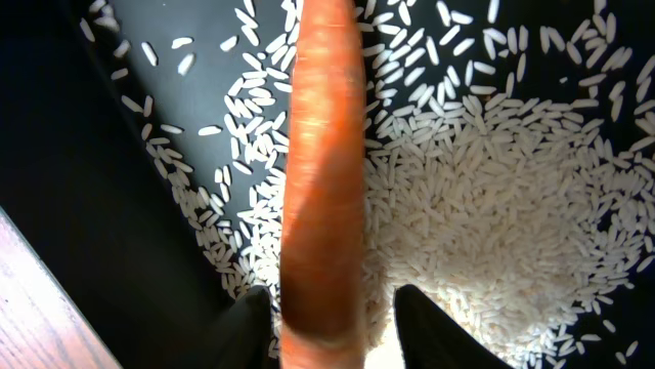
<question>Compute the depth of the surface at 181,154 in camera coordinates. Answer in centimetres. Reply in plain English.</question>
<answer>Roughly 10.6 cm.</answer>
<question>Can you see whether the surface at 463,262 or the surface at 379,38 is farther from the camera? Reply in plain English.</question>
<answer>Farther: the surface at 463,262</answer>
<question>In this picture, how far from the camera is the surface at 450,177? Answer in centimetres. Reply in plain English.</question>
<answer>I'd say 10.4 cm.</answer>
